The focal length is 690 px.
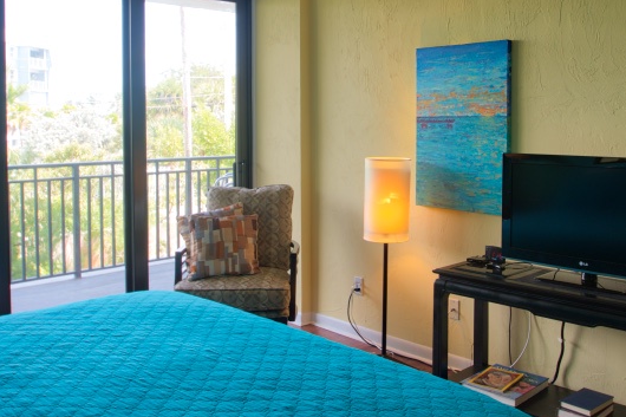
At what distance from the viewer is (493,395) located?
3052mm

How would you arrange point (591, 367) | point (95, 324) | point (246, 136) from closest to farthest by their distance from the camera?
point (95, 324), point (591, 367), point (246, 136)

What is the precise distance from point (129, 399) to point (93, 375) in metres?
0.22

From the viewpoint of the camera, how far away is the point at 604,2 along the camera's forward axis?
300 cm

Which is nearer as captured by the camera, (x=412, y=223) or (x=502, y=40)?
(x=502, y=40)

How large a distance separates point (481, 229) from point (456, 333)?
605 millimetres

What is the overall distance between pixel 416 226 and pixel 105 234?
271 centimetres

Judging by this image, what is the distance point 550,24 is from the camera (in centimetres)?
321

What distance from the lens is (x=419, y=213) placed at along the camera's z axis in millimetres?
3950

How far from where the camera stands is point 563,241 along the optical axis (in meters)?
2.99

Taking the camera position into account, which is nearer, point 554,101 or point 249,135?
point 554,101

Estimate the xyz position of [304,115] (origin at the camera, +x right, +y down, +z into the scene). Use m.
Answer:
(-0.05, -0.63, 4.50)

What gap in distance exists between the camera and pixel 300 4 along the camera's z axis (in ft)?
14.4

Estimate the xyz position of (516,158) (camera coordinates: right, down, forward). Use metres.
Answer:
(0.94, -0.24, 3.11)

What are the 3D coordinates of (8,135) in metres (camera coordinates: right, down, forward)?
(-1.71, -0.43, 3.89)

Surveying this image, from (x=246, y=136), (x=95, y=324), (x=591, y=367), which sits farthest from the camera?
(x=246, y=136)

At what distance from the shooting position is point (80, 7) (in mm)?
4190

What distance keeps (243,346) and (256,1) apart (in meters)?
3.18

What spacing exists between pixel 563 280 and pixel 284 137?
219 cm

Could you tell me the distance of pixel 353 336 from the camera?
14.5 feet

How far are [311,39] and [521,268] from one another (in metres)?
2.11

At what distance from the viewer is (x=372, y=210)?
3.70 m

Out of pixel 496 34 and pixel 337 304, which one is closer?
pixel 496 34
